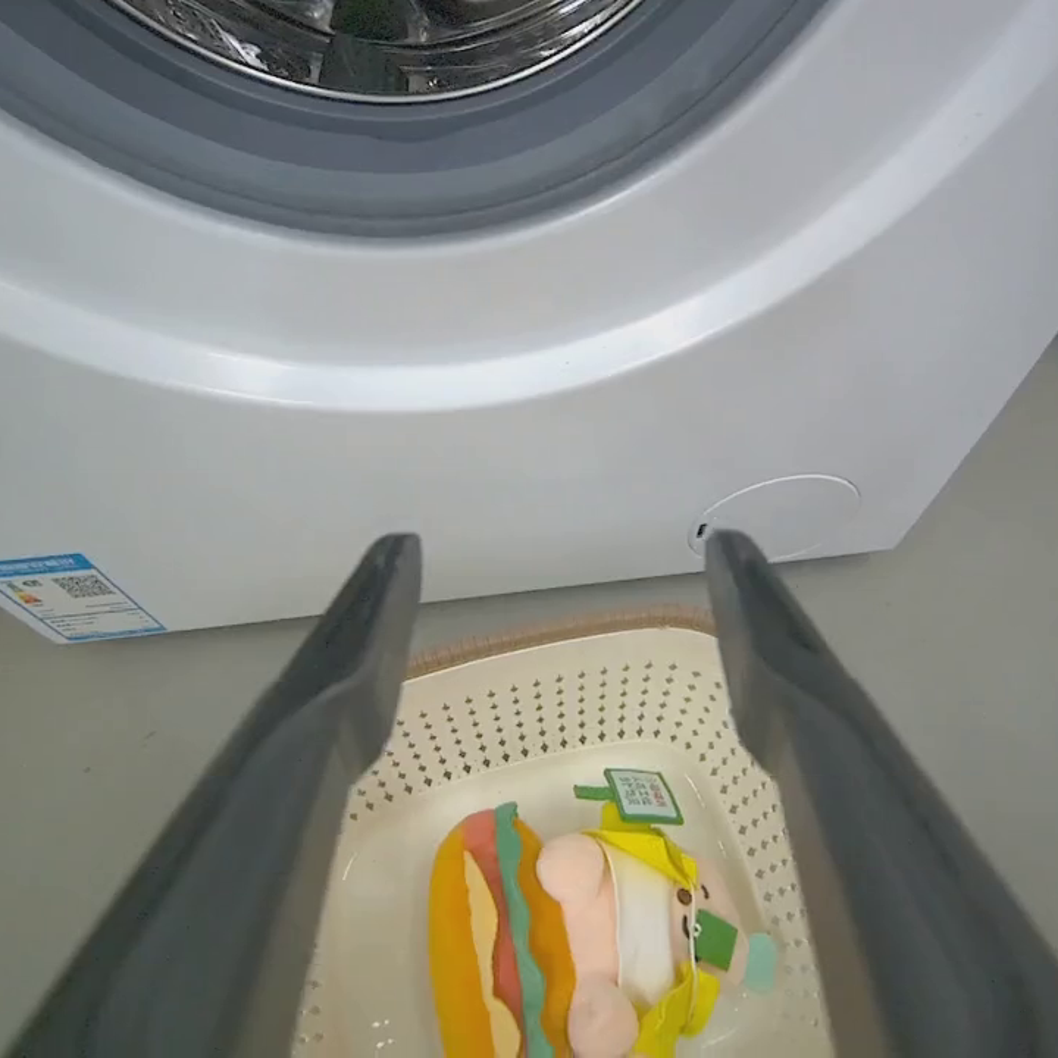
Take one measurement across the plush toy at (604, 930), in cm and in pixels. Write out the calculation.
Actual size: about 15.9 cm
Edge pixels: (429, 930), (741, 930)
Apparent size = 741 - 429 = 312 px
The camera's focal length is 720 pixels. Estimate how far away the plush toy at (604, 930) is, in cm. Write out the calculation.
Distance = focal length * actual size / apparent size = 720 * 15.9 / 312 = 36.7 cm
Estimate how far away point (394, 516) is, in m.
0.416
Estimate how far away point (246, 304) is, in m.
0.311
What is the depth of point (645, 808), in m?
0.409
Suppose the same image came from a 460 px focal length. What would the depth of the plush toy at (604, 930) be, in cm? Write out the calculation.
Distance = focal length * actual size / apparent size = 460 * 15.9 / 312 = 23.4 cm
